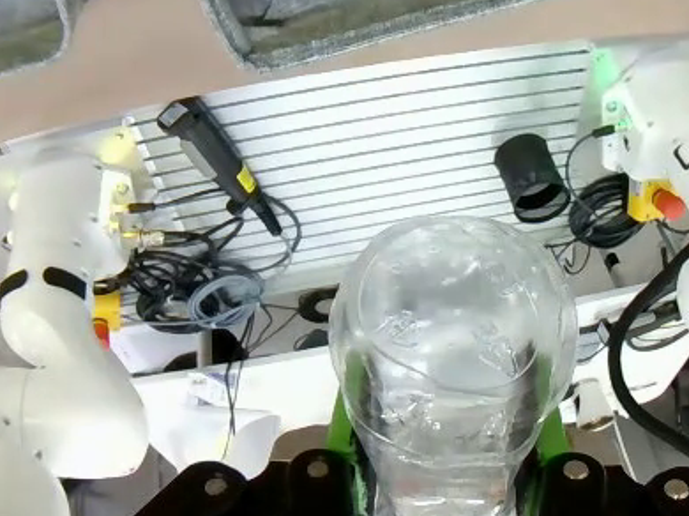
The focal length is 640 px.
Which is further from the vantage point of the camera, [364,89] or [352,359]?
[364,89]

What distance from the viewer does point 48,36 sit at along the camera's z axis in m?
0.438

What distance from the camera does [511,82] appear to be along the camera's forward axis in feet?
2.441

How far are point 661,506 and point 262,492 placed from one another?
7.0 cm

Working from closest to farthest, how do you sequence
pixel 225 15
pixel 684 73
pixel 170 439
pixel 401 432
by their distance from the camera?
pixel 401 432 < pixel 225 15 < pixel 684 73 < pixel 170 439

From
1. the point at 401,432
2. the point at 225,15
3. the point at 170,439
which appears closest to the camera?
the point at 401,432

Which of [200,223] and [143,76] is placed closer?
[143,76]

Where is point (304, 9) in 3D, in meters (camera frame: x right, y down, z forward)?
(-0.034, -0.197, 0.485)

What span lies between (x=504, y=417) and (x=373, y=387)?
0.027 meters

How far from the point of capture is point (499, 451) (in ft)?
0.396

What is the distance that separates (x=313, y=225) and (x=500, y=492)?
0.759m

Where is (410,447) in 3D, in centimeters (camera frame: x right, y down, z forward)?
(1.3, 3.7, 12.1)

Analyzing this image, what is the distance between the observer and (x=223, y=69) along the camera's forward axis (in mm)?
519

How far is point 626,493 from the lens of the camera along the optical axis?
4.09 inches

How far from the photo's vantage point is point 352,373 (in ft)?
0.429

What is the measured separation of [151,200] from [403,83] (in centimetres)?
32.5

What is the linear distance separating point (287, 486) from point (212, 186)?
0.666m

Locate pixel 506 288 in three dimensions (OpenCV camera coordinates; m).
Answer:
(0.034, 0.007, 0.132)

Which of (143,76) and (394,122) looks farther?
(394,122)

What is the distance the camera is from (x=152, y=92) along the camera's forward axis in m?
0.518

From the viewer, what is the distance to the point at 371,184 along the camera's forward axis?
83.6cm

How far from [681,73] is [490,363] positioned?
68.0 cm

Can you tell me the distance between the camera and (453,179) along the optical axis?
862 mm
